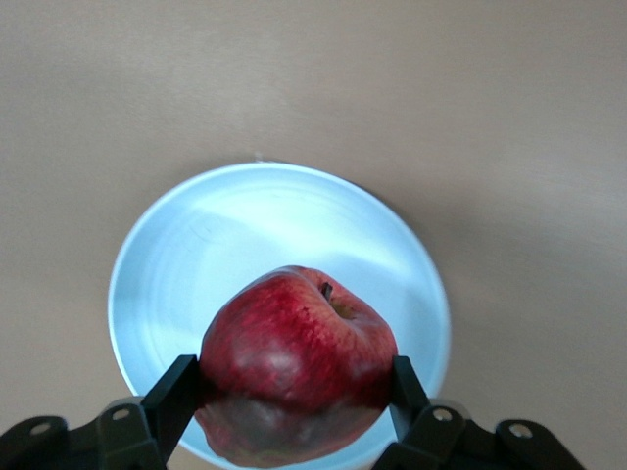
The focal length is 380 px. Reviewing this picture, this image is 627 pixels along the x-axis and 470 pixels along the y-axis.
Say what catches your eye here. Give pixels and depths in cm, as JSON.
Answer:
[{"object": "dark red apple", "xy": [294, 352], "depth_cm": 12.4}, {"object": "light blue plate", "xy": [245, 235], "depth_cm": 22.4}]

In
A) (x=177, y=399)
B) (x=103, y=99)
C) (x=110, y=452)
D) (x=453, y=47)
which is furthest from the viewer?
(x=103, y=99)

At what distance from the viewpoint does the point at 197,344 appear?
0.24 m

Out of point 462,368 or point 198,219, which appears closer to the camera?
point 198,219

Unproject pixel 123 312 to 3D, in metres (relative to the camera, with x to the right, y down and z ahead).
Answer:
(-0.117, 0.045, 0.228)

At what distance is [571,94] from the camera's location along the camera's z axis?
0.653 feet

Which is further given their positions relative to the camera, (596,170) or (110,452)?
(596,170)

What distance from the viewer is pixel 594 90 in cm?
19.8

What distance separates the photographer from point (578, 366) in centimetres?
23.2

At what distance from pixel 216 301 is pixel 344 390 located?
5.24 inches

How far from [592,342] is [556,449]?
172mm

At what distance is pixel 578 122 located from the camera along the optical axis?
202 millimetres

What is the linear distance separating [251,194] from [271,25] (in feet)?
0.30

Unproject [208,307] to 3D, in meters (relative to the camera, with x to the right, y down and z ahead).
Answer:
(-0.068, 0.043, 0.238)

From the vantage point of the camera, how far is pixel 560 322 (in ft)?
0.74

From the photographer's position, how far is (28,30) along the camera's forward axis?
8.48 inches

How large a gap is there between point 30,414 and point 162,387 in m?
0.23

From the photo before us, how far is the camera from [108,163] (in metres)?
0.23
